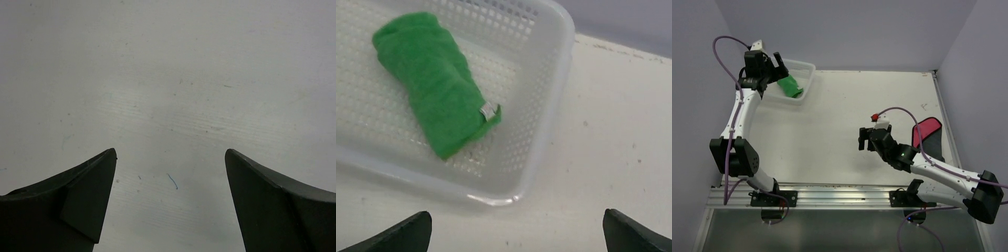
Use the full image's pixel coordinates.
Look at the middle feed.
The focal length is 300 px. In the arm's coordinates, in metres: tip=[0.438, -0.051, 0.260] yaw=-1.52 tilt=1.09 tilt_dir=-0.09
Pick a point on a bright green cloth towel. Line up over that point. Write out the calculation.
Bright green cloth towel: at (435, 84)
Spot straight below the gripper: (473, 226)
Offset right in the image: about -0.057 m
Offset up in the image: about 0.155 m
Image right, in the arm's axes = (cos(yaw), sin(yaw)) = (cos(-1.52), sin(-1.52)) = (0.051, -0.999)
Image up, in the arm's axes = (-sin(yaw), cos(yaw)) = (0.999, 0.051)
Move = offset right * image right + offset up * image up = -0.057 * (0.051, -0.999) + 0.155 * (0.999, 0.051) = (0.152, 0.065) m
Goal = tip + move = (0.438, -0.051) + (0.152, 0.065) = (0.590, 0.014) m
Distance to move = sqrt(0.152^2 + 0.065^2) = 0.165 m
Already lined up (within 0.02 m)? 0.165 >= 0.02, so no
